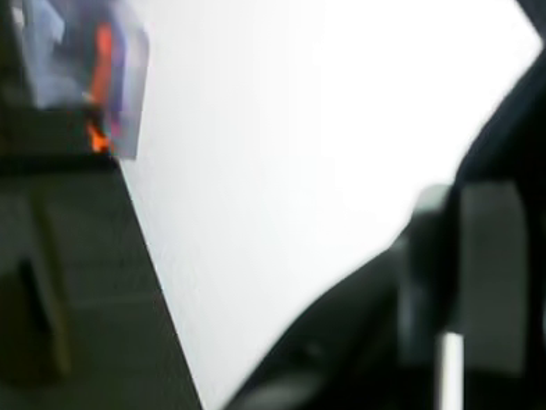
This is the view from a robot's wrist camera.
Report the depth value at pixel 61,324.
The depth is 1.99 metres.
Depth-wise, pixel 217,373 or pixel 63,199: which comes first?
Pixel 217,373, it seems.
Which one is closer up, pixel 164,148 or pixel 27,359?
It looks like pixel 164,148 is nearer.
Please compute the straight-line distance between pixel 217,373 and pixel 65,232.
Estimated: 1.76 metres.
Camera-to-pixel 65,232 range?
It's about 2.26 metres away.
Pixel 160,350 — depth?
It's about 2.06 metres away.
